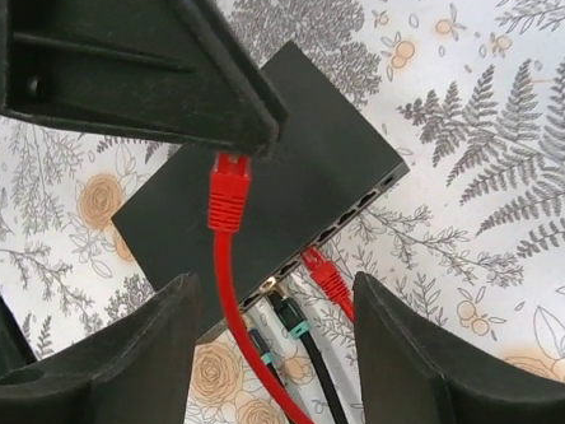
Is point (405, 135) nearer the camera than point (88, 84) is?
no
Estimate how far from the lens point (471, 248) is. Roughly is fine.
about 26cm
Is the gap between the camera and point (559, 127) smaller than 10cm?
no
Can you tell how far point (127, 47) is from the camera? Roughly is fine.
about 14cm
